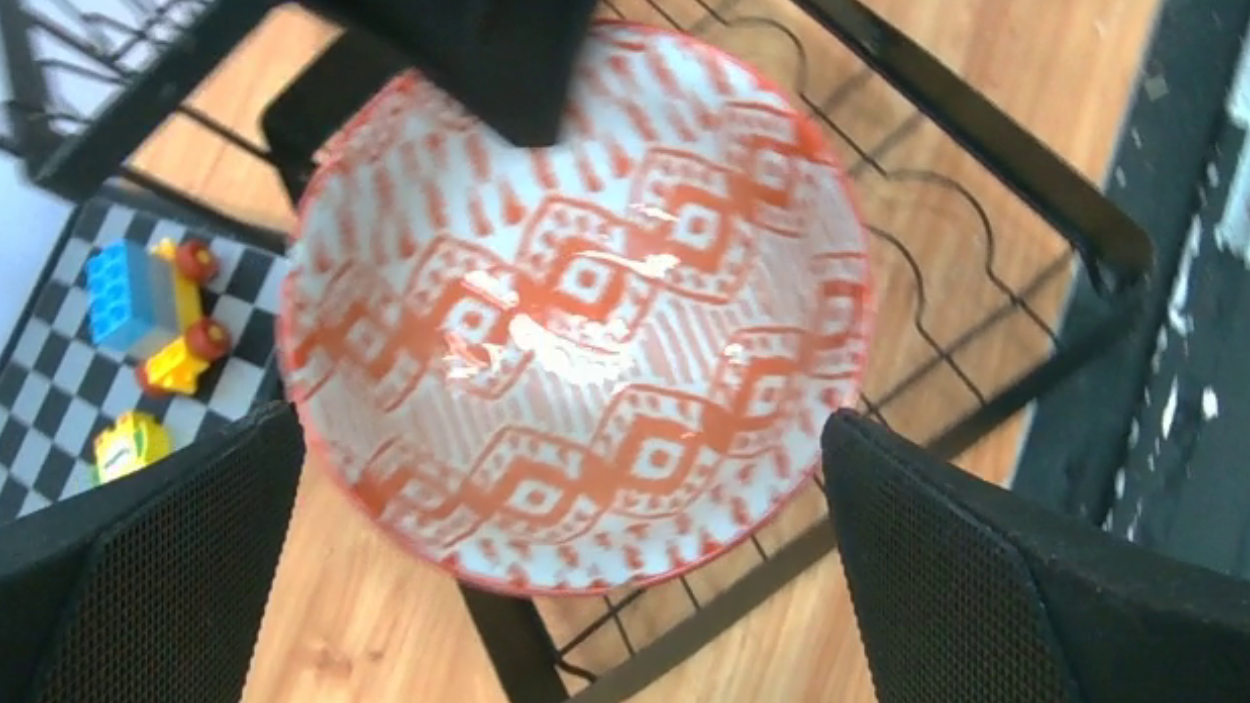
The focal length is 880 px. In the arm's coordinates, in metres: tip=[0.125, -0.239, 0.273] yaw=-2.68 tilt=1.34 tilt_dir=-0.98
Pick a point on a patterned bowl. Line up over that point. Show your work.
Patterned bowl: at (580, 314)
Going straight down, the gripper lands at: (673, 485)
Gap right in the picture ≈ -0.022 m
Gap up in the picture ≈ 0.045 m
Picture right, in the arm's axes = (cos(yaw), sin(yaw)) = (cos(-2.68), sin(-2.68)) = (-0.895, -0.445)
Picture up, in the arm's axes = (-sin(yaw), cos(yaw)) = (0.445, -0.895)
Move = gap right · picture right + gap up · picture up = -0.022 · (-0.895, -0.445) + 0.045 · (0.445, -0.895) = (0.040, -0.030) m
Goal = tip + move = (0.125, -0.239) + (0.040, -0.030) = (0.165, -0.269) m
Distance to move = √(0.040² + (-0.030)²) = 0.050 m
Lined up already (within 0.02 m)? 0.050 ≥ 0.02, so no
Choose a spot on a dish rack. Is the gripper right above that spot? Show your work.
Dish rack: at (996, 227)
Going straight down, the gripper lands at: (673, 485)
Gap right in the picture ≈ 0.075 m
Gap up in the picture ≈ 0.149 m
Picture right, in the arm's axes = (cos(yaw), sin(yaw)) = (cos(-2.68), sin(-2.68)) = (-0.895, -0.445)
Picture up, in the arm's axes = (-sin(yaw), cos(yaw)) = (0.445, -0.895)
Move = gap right · picture right + gap up · picture up = 0.075 · (-0.895, -0.445) + 0.149 · (0.445, -0.895) = (-0.001, -0.167) m
Goal = tip + move = (0.125, -0.239) + (-0.001, -0.167) = (0.124, -0.406) m
Distance to move = √((-0.001)² + (-0.167)²) = 0.167 m
Lined up (within 0.02 m)? 0.167 ≥ 0.02, so no
